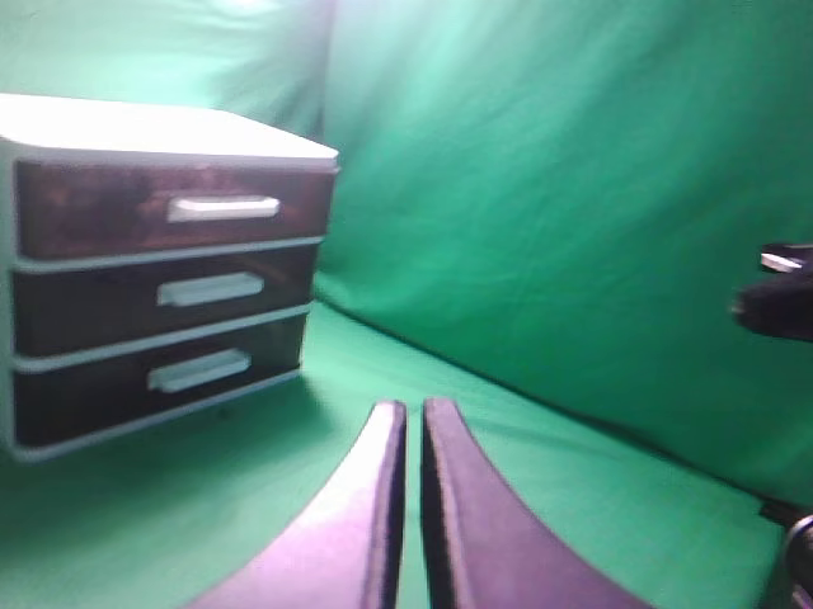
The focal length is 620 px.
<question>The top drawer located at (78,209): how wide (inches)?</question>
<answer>~3.0 in</answer>
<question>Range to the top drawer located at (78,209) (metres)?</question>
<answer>~0.506 m</answer>
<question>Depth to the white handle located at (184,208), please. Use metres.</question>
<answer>~0.559 m</answer>
